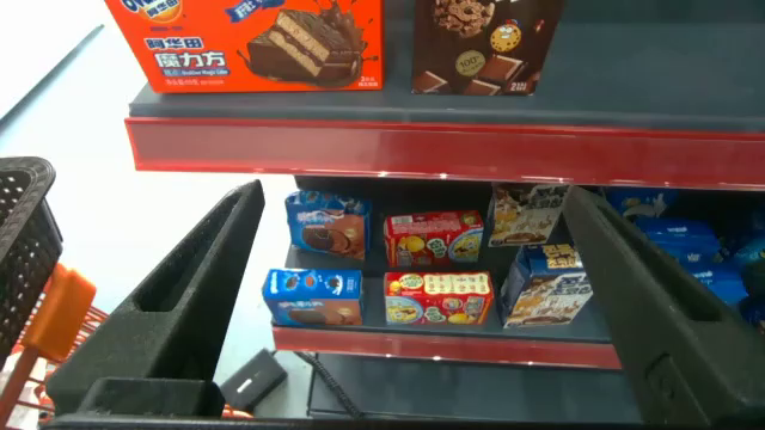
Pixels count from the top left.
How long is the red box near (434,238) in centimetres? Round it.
around 15 cm
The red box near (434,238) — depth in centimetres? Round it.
Approximately 62 cm.
